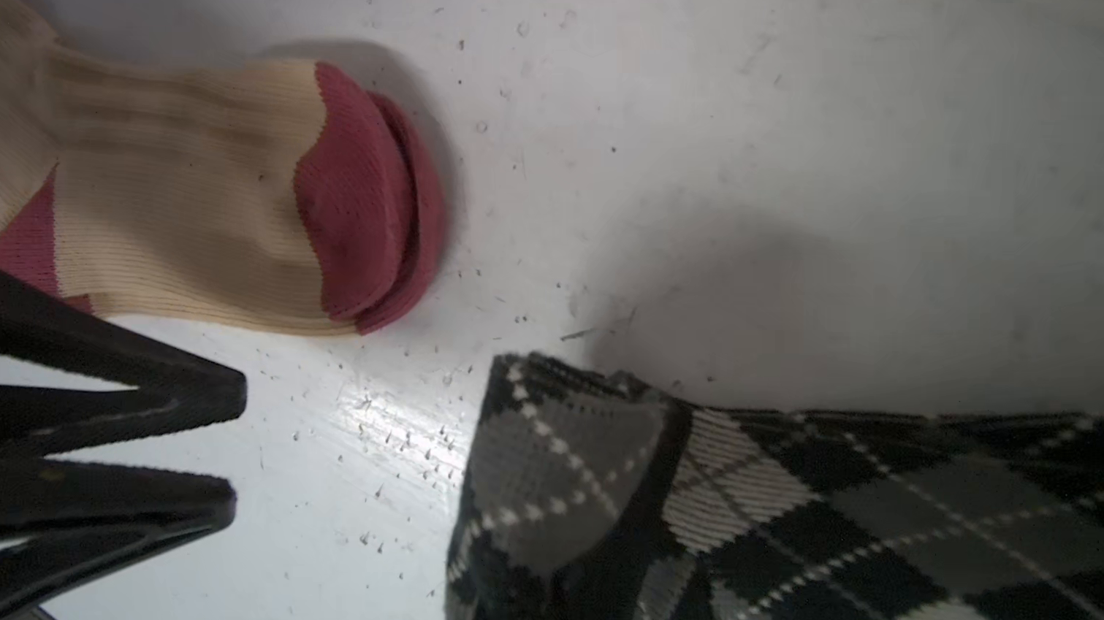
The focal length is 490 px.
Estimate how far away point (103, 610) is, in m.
0.210
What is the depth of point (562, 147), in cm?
14.3
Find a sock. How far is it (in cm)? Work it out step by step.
Position in the image: (238, 198)
Edges: (209, 319), (232, 70)
Apparent span = sqrt((232 - 209)^2 + (319 - 70)^2) = 250 px
Physical span ≈ 8.0 cm
Depth = focal length * physical span / apparent span = 490 * 8.0 / 250 = 15.7 cm
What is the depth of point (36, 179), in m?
0.187
